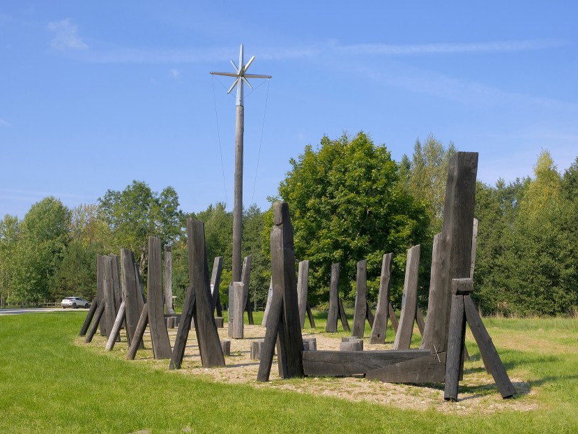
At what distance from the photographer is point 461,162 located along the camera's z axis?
863cm

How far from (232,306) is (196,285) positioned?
8614 millimetres

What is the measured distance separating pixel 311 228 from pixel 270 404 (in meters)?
22.7

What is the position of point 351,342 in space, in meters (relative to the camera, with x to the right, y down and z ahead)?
(1.29, 2.58, 12.20)

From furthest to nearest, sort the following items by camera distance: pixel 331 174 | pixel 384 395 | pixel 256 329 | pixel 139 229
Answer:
1. pixel 139 229
2. pixel 331 174
3. pixel 256 329
4. pixel 384 395

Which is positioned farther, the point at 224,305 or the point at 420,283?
the point at 224,305

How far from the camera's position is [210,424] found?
6246mm

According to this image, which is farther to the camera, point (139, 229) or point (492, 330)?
point (139, 229)

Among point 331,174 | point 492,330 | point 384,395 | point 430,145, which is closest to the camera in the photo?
point 384,395

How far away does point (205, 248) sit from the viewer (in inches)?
447

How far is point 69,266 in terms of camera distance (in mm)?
58569

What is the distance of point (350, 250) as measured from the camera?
29.3 metres

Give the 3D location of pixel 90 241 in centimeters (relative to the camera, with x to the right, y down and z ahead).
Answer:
(-2369, 295, 7042)

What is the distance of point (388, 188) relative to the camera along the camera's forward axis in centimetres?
2940

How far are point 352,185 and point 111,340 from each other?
17.4m

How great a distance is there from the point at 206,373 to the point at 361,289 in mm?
7804

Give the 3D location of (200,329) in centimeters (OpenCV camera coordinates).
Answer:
(-161, 205, 1076)

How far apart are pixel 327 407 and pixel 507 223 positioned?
46.1 m

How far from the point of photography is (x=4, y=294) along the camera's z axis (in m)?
72.7

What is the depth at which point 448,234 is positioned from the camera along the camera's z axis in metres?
8.63

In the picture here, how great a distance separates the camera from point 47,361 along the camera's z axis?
11.4 meters

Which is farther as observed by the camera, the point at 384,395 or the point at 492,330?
the point at 492,330

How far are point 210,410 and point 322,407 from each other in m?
1.34
